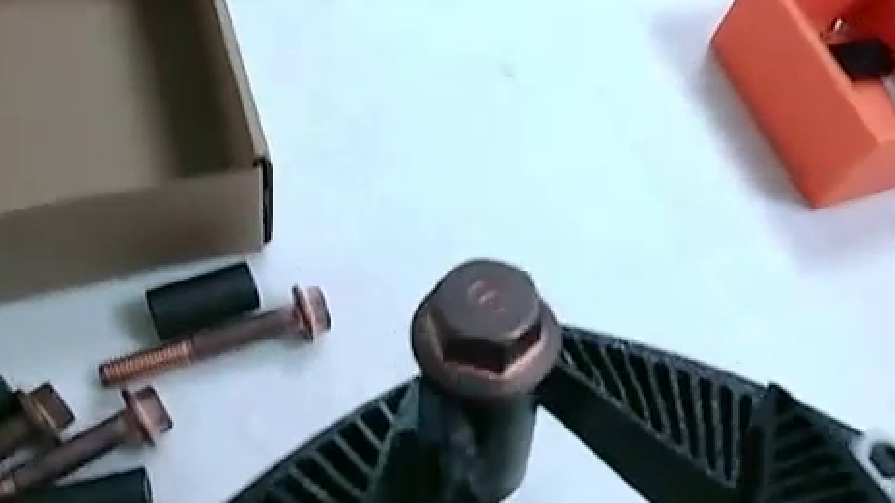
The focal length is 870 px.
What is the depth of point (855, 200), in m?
0.397
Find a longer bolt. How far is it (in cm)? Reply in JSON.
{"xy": [45, 414], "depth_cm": 26.1}
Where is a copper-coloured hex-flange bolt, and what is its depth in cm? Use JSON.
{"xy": [306, 320], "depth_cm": 29.5}
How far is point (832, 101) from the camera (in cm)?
36.6
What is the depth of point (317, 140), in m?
0.348
